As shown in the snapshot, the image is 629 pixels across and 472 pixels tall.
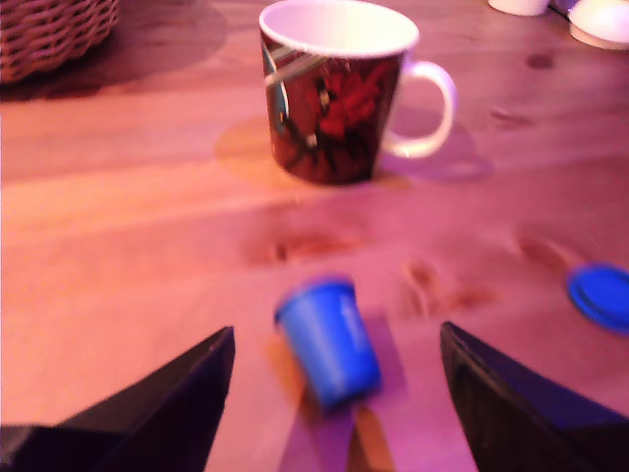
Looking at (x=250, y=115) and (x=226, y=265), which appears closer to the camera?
(x=226, y=265)

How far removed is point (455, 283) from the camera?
20.9cm

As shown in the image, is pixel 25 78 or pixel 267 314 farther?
pixel 25 78

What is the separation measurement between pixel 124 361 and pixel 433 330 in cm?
12.3

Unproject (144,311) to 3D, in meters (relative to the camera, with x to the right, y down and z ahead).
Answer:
(-0.069, 0.031, 0.185)

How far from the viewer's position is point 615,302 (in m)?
0.20

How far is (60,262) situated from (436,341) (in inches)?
6.61

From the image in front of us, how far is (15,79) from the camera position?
29.4cm

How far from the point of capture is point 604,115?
0.35 metres

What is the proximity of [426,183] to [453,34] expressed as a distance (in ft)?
0.89

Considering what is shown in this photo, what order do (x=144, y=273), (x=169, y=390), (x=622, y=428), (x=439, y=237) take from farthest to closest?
(x=439, y=237) > (x=144, y=273) > (x=169, y=390) > (x=622, y=428)

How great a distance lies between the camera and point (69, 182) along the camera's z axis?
24.2 cm

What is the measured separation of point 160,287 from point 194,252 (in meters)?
0.02

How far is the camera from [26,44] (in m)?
0.28

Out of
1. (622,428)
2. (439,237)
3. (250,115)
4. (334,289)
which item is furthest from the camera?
(250,115)

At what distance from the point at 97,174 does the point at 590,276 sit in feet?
0.84

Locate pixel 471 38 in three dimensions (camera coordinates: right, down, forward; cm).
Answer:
(16.0, -20.0, 45.5)

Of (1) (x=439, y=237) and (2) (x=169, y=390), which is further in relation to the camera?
(1) (x=439, y=237)

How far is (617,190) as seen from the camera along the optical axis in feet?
0.90

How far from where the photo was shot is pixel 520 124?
0.33 m

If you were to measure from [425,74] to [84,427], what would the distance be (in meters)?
0.21

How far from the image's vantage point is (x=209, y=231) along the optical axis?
0.22 meters

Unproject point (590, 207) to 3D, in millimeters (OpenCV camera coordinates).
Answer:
(160, -16, 260)
